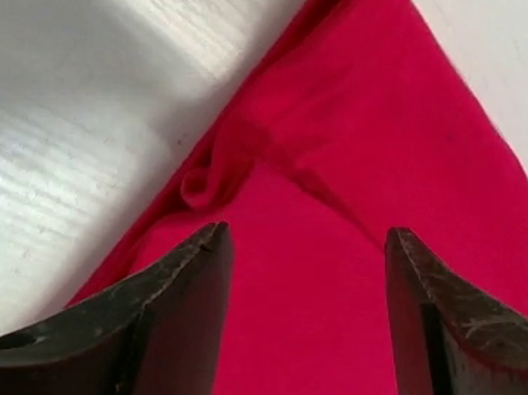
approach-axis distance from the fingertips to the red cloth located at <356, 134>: 0.064 m.
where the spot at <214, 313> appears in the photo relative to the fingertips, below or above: Below.
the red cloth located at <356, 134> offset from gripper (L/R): Right by 0.016 m.
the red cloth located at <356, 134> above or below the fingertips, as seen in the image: Above.
